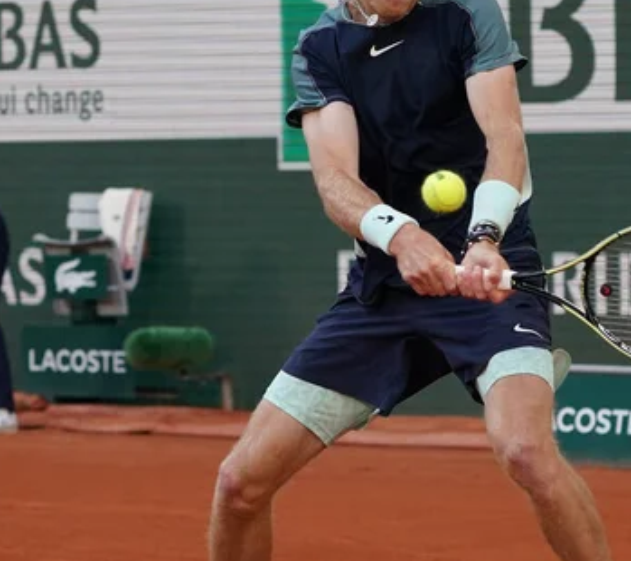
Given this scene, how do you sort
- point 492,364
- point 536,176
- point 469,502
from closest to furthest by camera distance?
point 492,364 < point 469,502 < point 536,176

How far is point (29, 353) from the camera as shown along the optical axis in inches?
1024

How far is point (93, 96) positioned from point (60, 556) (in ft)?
35.3

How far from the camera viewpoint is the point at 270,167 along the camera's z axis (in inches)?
998

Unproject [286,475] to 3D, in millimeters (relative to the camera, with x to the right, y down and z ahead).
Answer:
(-66, 446, 10115)

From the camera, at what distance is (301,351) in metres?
10.2

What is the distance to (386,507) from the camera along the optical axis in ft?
59.6

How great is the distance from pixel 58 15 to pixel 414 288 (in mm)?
17094

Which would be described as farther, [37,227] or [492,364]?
[37,227]

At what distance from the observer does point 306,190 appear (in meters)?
25.0

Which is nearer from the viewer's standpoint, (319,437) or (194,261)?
(319,437)

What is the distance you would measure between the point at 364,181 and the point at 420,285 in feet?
2.91

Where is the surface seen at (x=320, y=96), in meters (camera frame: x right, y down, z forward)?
(0.01, -0.42, 10.05)

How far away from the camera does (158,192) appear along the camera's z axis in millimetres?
25890

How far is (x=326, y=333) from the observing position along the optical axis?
10.1 metres

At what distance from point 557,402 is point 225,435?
11.3 ft

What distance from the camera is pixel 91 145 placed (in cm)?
2629

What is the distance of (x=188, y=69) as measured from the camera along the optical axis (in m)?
25.7

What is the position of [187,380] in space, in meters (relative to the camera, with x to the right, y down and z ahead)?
(-0.74, 0.58, 25.61)

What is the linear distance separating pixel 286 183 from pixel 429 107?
1529 cm

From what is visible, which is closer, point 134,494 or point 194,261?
point 134,494

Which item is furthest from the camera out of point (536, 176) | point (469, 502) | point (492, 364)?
point (536, 176)

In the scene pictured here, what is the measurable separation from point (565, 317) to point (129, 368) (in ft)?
10.1
